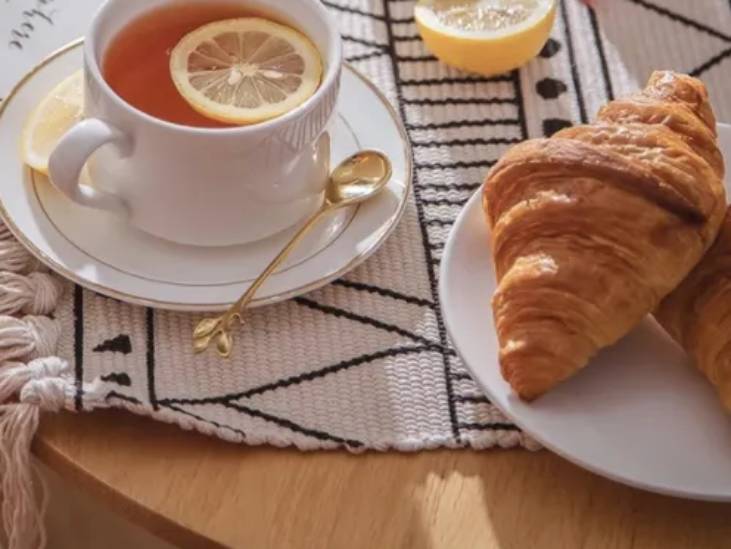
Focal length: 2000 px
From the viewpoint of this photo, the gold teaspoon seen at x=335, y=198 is 724 mm away.
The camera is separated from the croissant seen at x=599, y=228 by 668 mm.
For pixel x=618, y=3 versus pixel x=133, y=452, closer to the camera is pixel x=133, y=452.
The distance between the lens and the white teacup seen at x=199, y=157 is 681 mm.
